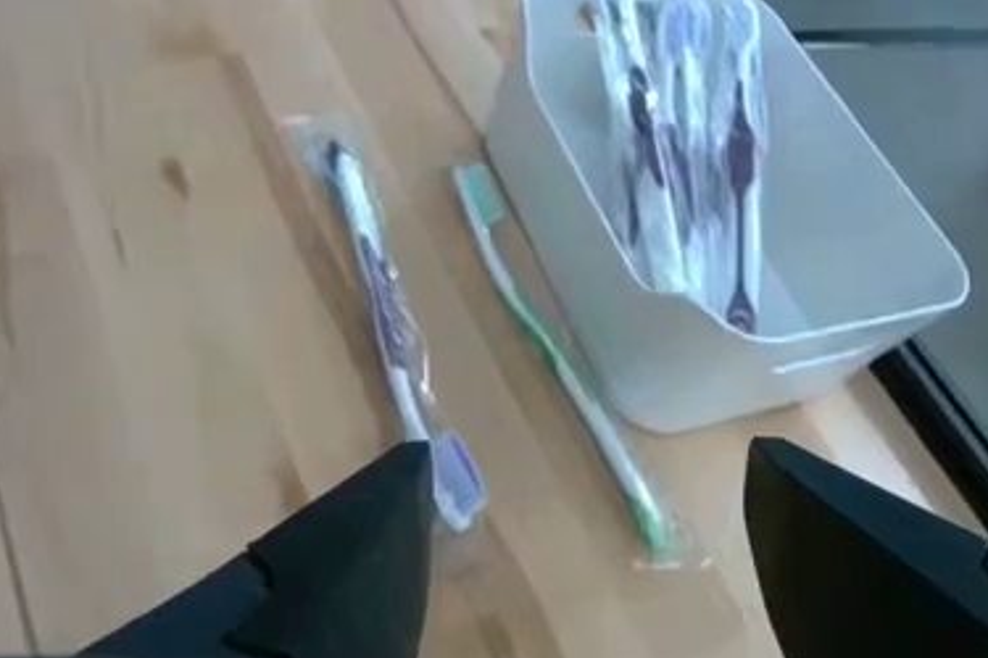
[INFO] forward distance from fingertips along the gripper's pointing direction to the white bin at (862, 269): 0.272 m
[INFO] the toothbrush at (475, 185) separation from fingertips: 0.286 m
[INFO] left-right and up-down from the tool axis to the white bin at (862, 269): Right: 0.138 m and down: 0.049 m
